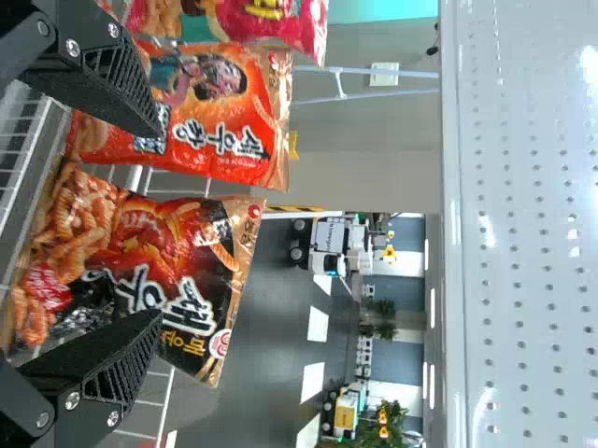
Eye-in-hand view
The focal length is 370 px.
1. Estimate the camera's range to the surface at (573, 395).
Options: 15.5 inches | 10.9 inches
10.9 inches
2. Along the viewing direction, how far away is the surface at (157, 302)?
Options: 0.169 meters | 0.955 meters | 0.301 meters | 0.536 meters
0.301 meters
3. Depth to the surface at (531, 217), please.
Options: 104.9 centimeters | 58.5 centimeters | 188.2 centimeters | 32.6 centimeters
32.6 centimeters
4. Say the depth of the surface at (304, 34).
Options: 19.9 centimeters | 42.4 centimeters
42.4 centimeters
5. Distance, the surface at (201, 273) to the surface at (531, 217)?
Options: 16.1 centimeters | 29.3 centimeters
29.3 centimeters
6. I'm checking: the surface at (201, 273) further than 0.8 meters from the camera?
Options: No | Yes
No
